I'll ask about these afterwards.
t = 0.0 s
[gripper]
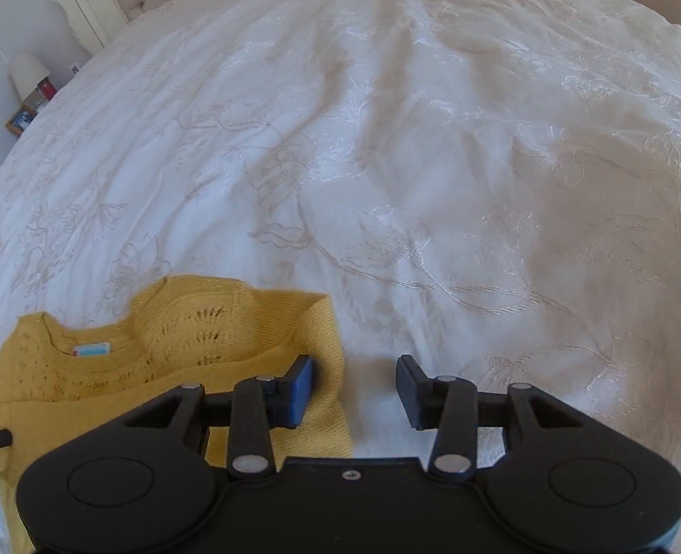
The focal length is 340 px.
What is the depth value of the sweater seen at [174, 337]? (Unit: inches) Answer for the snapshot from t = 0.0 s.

~7.2 inches

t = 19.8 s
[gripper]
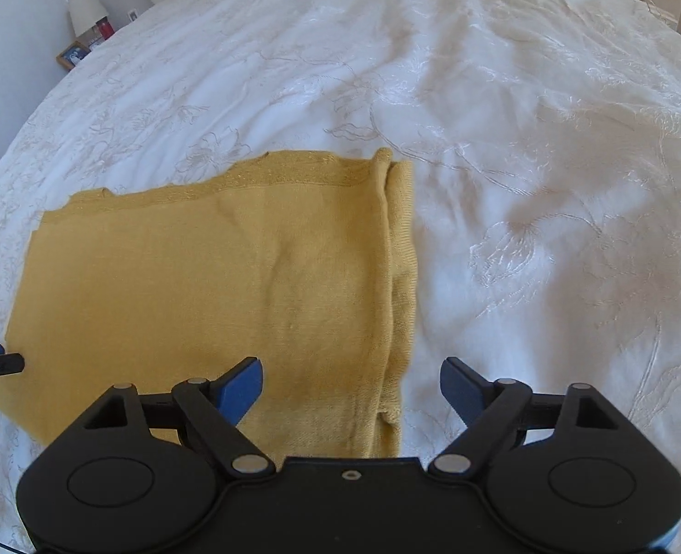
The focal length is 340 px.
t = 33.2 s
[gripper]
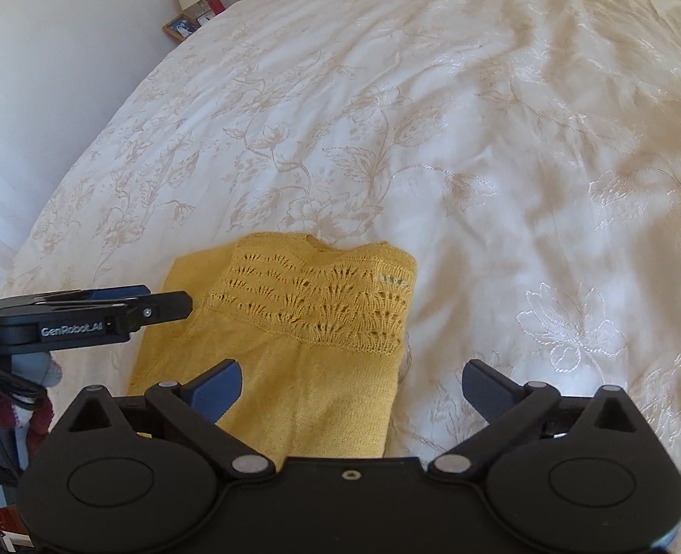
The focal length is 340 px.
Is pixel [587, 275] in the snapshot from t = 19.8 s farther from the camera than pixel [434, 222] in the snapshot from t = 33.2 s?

no

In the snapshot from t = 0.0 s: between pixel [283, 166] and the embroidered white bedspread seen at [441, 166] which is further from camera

pixel [283, 166]

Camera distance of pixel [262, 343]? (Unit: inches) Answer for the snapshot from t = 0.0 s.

~7.0 inches

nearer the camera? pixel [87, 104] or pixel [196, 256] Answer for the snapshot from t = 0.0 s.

pixel [196, 256]

